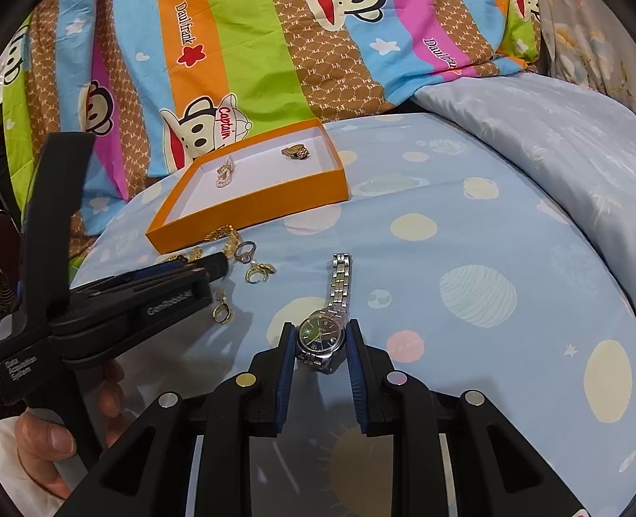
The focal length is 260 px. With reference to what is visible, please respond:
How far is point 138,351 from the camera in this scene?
0.165 meters

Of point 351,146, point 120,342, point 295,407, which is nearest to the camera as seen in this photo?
point 120,342

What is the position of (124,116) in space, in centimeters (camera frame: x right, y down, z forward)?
(-53.2, -39.5, 48.1)

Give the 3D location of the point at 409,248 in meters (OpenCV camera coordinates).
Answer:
(0.063, -0.007, 0.169)

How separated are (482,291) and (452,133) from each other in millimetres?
261

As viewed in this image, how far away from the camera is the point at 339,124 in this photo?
1.288ft

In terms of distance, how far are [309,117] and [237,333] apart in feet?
1.433

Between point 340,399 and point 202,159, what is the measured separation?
402 mm

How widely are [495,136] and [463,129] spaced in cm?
8.8

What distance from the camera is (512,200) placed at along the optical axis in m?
0.176

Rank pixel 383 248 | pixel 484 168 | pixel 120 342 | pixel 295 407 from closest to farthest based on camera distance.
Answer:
1. pixel 120 342
2. pixel 295 407
3. pixel 383 248
4. pixel 484 168

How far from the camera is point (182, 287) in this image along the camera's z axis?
0.112 metres

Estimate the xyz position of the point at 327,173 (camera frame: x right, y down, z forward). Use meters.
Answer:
(0.008, -0.071, 0.208)

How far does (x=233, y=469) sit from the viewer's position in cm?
4.1

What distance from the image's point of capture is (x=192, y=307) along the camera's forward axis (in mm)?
113

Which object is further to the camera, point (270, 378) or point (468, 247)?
point (468, 247)

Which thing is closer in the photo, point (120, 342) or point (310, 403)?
point (120, 342)

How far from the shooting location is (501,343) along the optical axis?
0.107 metres

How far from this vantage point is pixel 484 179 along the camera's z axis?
0.672 feet

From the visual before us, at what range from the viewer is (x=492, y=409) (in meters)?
0.053

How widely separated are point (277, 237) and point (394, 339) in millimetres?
128

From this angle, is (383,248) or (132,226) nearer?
(383,248)

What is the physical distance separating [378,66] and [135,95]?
58.8 cm
